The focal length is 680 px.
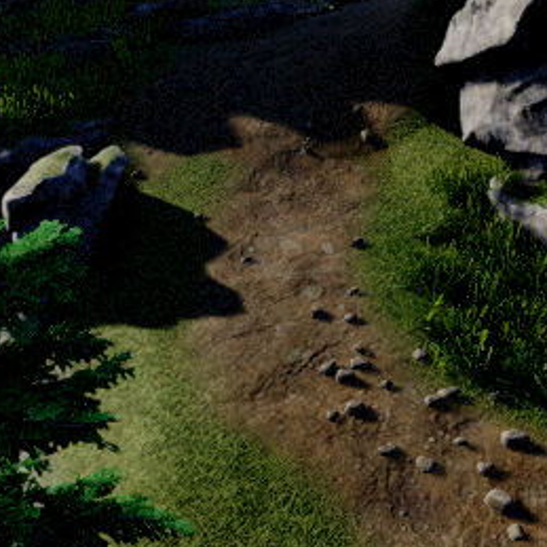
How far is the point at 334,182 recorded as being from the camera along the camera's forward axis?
47.5 feet

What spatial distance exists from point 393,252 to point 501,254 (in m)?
1.78

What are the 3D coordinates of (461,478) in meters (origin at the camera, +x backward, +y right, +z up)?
(-8.02, 2.25, -2.49)

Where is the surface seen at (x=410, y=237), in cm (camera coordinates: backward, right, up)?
(-1168, 230, 55)

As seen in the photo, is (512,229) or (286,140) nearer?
(512,229)

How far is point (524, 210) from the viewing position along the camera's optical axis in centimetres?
1157

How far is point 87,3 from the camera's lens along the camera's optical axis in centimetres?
2020

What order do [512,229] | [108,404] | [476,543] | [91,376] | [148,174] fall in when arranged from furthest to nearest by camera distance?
[148,174]
[512,229]
[108,404]
[476,543]
[91,376]

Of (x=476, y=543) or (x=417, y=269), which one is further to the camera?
(x=417, y=269)

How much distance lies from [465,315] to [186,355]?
172 inches

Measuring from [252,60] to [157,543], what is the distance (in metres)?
13.8

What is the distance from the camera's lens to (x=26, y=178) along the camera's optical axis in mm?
12178

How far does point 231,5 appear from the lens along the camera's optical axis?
21231mm

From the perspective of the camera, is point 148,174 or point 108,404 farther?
point 148,174

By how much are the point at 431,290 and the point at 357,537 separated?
497cm

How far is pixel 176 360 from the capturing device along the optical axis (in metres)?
10.0

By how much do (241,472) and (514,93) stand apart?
24.1ft

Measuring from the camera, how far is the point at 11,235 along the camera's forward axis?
13.7m

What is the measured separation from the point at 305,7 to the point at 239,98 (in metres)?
8.89

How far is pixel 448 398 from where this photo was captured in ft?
29.9

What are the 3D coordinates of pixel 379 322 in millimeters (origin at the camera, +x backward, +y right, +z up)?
(-10560, 1623, -803)

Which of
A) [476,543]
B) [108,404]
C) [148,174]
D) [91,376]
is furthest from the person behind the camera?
[148,174]

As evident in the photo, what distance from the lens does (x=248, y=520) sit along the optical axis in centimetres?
756
